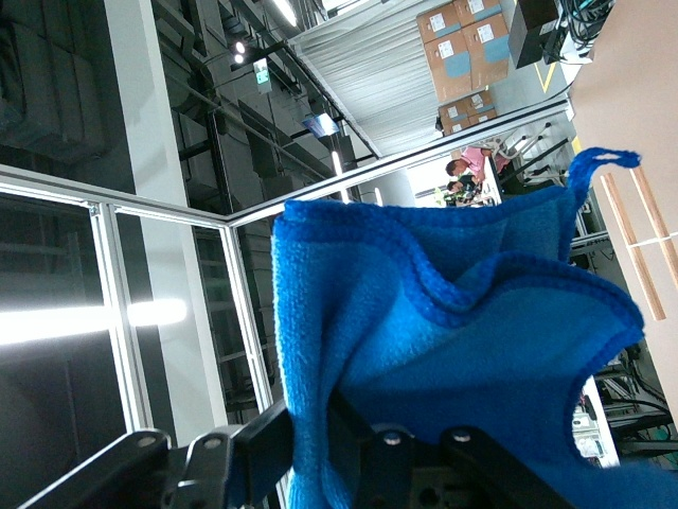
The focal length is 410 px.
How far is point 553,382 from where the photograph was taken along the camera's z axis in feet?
0.440

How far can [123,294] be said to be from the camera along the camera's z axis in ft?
2.993

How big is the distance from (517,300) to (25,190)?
3.147 ft

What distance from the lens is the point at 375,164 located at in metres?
1.178

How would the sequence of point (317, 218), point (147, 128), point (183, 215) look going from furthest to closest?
point (147, 128) > point (183, 215) > point (317, 218)

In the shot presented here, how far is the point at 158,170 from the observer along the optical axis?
101.87 inches

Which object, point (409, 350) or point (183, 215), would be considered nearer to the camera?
point (409, 350)

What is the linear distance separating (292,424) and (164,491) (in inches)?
1.47

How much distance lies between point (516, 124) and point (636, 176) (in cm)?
40.3

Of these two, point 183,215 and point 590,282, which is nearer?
point 590,282

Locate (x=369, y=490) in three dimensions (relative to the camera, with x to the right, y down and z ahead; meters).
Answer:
(0.006, 0.051, 0.088)

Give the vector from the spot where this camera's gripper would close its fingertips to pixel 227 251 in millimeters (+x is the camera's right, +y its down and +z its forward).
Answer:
(-372, -74, 1208)

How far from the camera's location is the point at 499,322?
126 millimetres

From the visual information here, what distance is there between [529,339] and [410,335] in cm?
4.1

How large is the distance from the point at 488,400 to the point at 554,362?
2.5cm

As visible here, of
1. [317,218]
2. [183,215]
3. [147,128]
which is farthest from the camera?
[147,128]

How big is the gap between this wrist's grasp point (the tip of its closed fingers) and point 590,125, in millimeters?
1022

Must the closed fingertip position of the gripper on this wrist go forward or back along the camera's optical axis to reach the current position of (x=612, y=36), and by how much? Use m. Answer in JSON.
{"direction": "forward", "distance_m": 0.580}

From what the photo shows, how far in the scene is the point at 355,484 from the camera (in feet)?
0.310

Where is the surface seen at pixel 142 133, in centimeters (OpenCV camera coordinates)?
(-128.4, -79.3, 262.3)

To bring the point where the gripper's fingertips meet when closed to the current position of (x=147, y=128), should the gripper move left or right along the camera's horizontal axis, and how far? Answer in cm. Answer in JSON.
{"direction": "left", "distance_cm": 123.6}

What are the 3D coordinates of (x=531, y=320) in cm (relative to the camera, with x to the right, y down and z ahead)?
(5.9, 2.0, 12.7)

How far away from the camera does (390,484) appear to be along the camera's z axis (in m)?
0.091

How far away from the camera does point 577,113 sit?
0.991 metres

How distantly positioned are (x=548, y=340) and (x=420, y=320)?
4.7cm

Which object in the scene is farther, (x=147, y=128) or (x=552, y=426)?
(x=147, y=128)

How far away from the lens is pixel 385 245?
0.375ft
